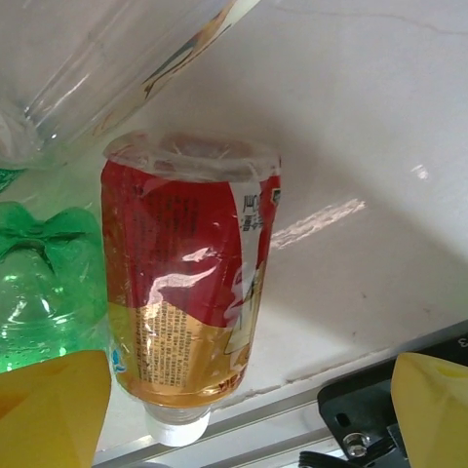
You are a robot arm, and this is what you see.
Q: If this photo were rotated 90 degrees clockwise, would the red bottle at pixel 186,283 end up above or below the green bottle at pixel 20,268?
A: below
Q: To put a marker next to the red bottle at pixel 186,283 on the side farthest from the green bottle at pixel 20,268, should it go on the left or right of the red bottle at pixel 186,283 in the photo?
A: right
